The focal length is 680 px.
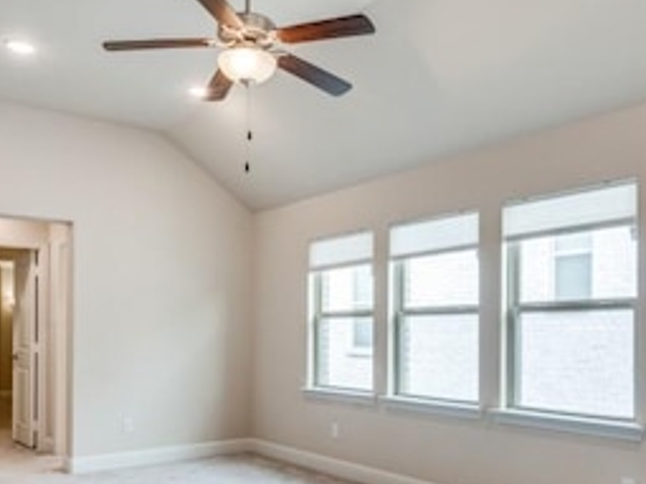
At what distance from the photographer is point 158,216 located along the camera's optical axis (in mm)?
6523

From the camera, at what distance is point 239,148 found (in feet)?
20.4

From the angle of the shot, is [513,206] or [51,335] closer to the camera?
[513,206]

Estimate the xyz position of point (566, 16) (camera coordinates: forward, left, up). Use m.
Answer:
(3.67, -1.25, 1.13)

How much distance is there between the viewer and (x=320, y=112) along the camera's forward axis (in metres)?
5.32

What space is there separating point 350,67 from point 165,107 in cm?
192

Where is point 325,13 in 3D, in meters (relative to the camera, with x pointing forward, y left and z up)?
(4.28, -0.02, 1.32)

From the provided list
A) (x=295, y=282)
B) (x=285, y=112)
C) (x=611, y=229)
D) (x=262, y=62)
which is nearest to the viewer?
(x=262, y=62)

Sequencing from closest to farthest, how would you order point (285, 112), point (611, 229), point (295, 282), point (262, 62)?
point (262, 62) → point (611, 229) → point (285, 112) → point (295, 282)

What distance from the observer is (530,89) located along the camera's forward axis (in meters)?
4.17

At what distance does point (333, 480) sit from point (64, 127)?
3.80m

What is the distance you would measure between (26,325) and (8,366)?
190 inches

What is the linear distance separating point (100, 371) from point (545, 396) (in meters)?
3.85

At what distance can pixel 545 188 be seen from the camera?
14.3 ft

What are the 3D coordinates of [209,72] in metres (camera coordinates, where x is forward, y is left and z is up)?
(5.24, 0.83, 1.20)

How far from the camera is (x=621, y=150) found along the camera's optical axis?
3959 mm

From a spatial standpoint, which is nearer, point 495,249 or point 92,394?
point 495,249

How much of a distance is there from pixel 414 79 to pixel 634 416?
2.48 metres

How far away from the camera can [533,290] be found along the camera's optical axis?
176 inches

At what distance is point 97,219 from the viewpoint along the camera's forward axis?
6.16 meters

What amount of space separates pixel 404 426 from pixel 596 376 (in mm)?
1693

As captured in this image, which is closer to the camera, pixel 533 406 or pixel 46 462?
pixel 533 406

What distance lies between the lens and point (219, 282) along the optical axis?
6.87 meters
